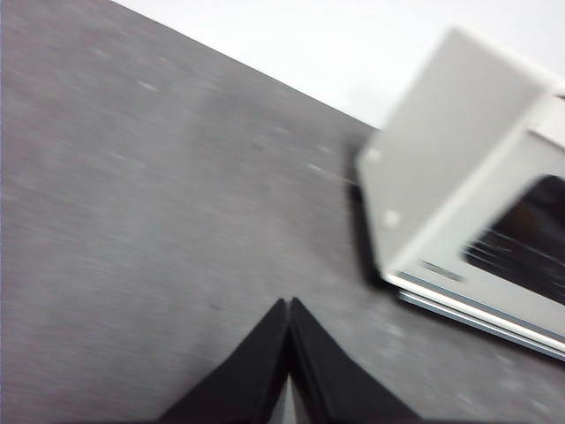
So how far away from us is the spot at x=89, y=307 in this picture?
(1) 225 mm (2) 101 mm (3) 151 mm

1

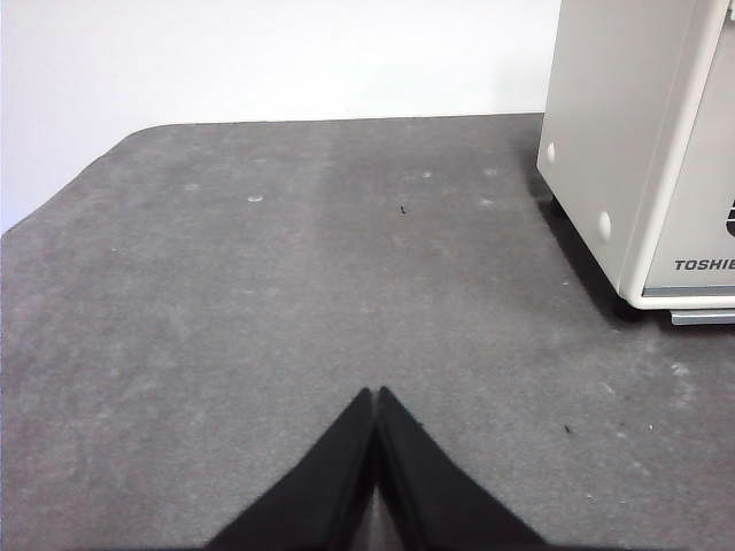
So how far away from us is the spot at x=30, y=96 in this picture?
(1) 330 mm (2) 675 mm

2

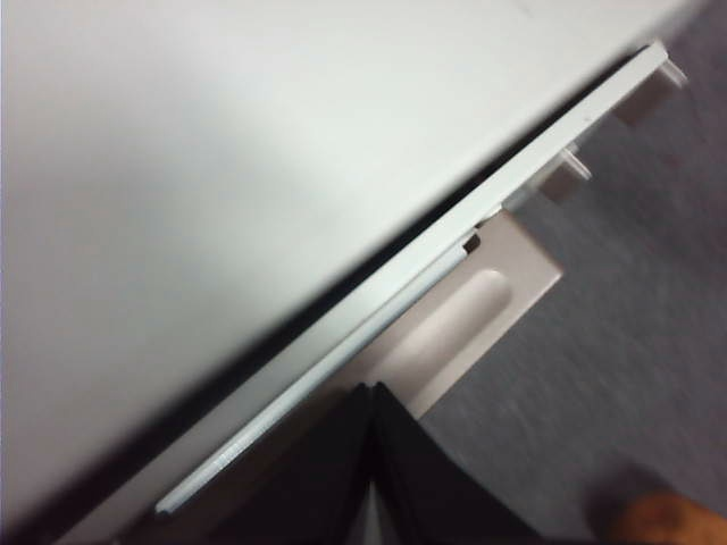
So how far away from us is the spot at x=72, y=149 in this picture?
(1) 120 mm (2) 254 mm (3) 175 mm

1

